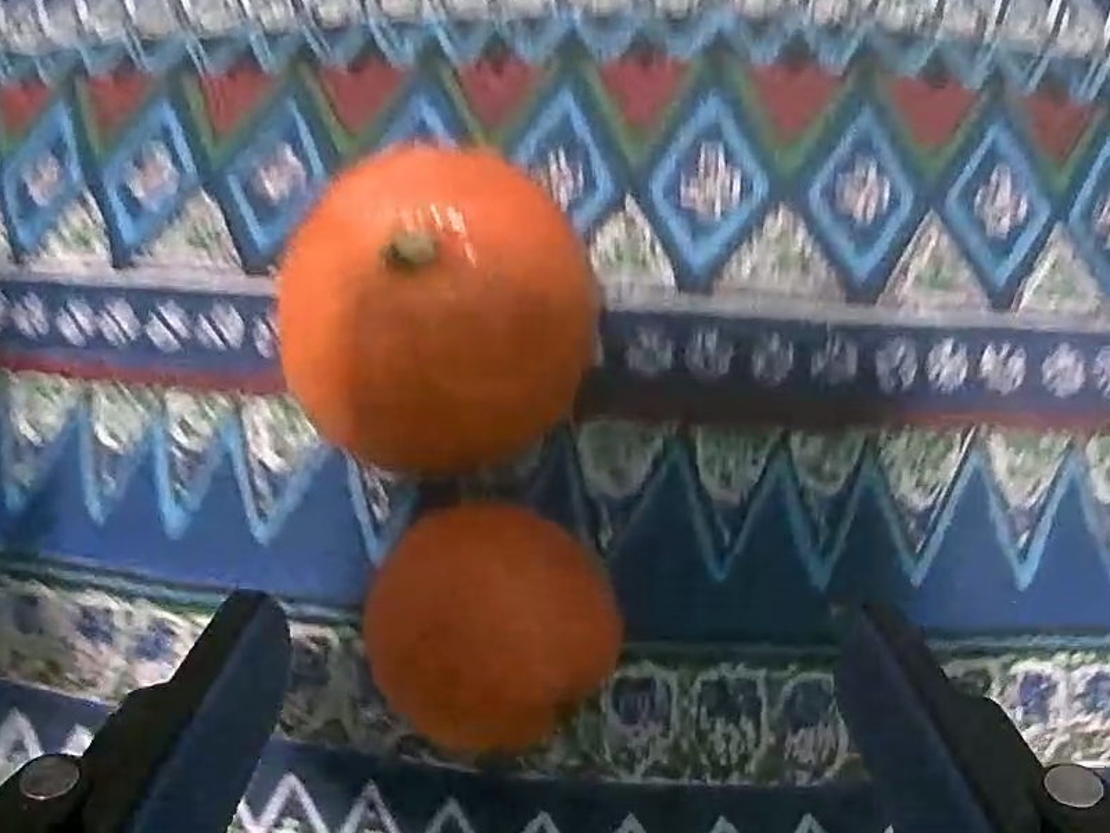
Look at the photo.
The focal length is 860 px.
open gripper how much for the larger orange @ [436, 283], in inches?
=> 2.3
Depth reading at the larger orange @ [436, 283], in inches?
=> 5.6
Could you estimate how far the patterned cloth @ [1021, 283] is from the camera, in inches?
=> 7.3
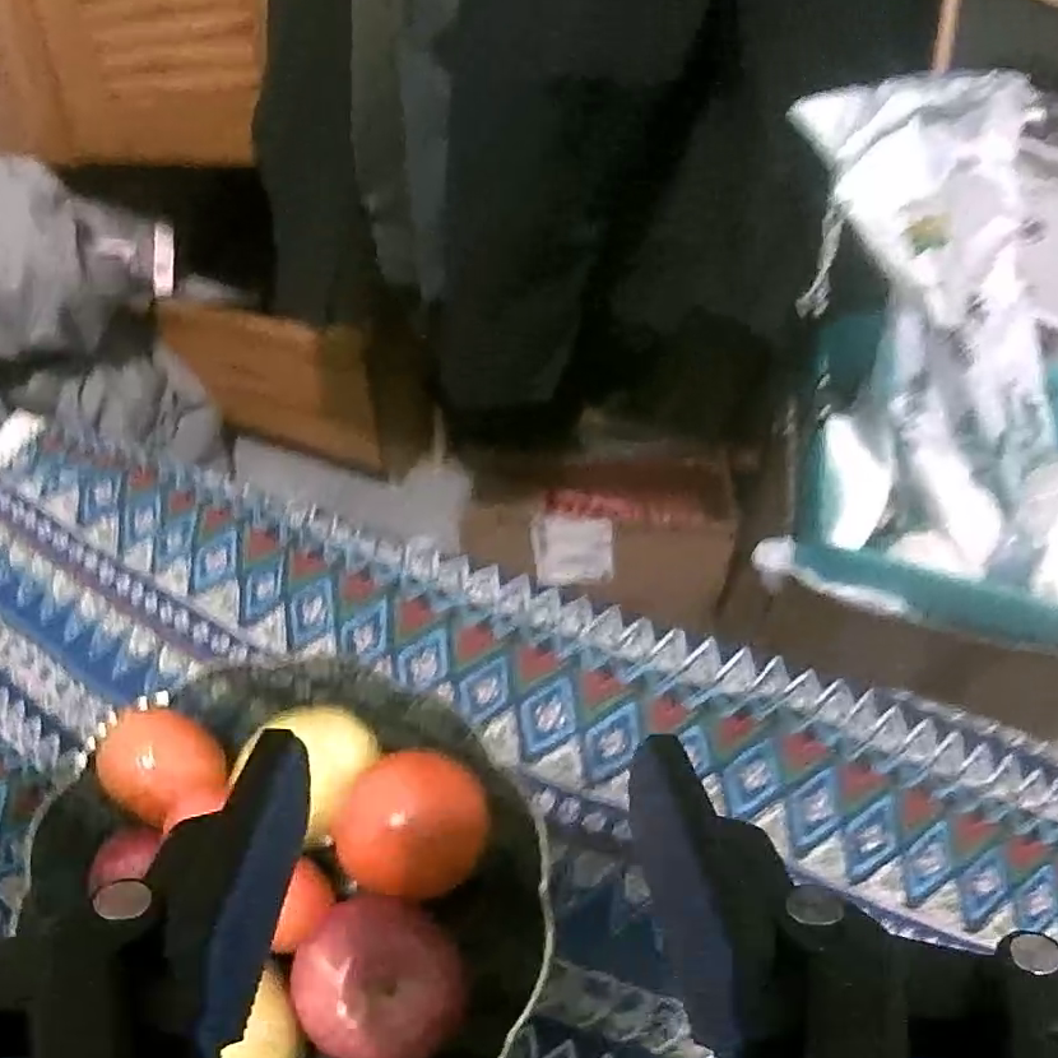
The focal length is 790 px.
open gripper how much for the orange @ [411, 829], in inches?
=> 2.4
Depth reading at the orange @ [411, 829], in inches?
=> 11.8
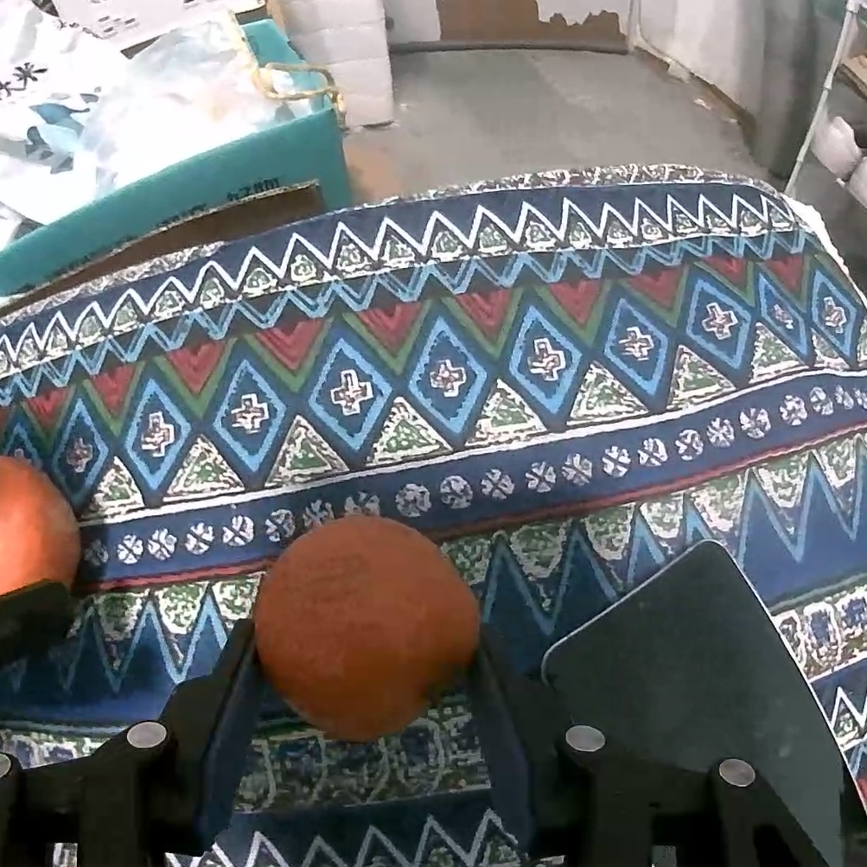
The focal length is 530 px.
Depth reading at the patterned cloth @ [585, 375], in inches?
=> 6.8
